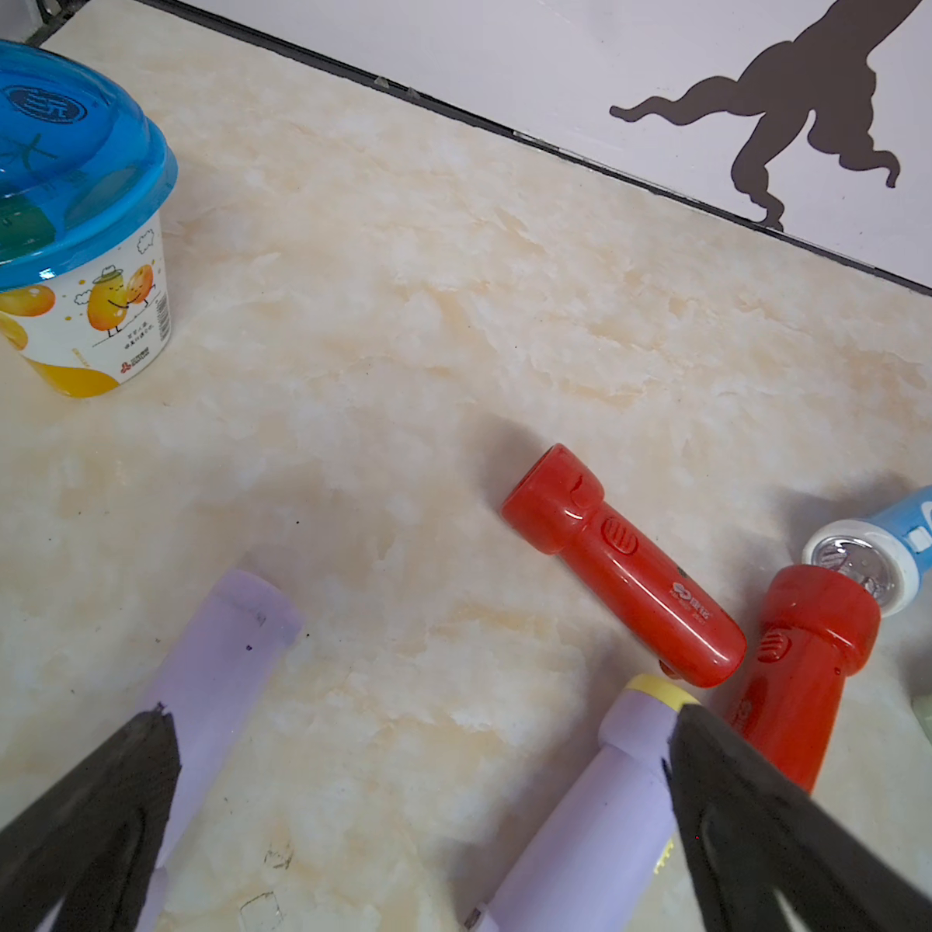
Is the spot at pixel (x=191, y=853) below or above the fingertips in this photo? below
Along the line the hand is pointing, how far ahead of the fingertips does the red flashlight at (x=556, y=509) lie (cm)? approx. 13.7 cm
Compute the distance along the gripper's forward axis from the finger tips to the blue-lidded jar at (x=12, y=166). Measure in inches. approx. 5.0 in
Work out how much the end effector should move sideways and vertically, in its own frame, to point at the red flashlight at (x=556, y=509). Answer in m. right 0.065 m and down 0.042 m
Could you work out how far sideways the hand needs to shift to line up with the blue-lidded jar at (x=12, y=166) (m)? left 0.131 m
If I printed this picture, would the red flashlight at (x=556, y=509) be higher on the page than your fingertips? yes
